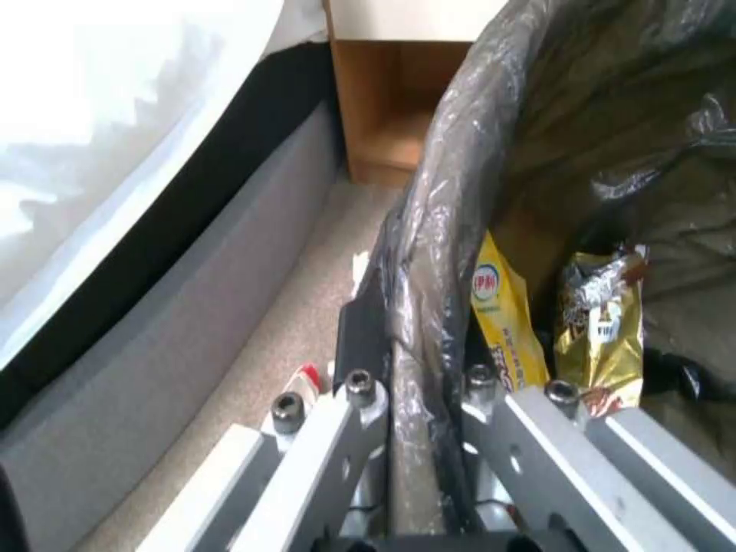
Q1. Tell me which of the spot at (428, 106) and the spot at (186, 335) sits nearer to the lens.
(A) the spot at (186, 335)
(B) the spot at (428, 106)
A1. A

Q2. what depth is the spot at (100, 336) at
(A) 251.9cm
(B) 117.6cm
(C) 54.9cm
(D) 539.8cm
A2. C

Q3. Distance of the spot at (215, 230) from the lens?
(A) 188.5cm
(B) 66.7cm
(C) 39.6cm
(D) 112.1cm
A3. B

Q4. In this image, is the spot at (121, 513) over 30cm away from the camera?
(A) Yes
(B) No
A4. A

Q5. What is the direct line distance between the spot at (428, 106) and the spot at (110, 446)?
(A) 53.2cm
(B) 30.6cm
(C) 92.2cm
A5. C

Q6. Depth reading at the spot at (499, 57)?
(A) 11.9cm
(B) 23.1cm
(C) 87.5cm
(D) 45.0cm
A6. A

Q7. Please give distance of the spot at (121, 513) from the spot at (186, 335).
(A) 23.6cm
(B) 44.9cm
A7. A

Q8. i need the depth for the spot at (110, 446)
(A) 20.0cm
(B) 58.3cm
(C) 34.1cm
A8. B

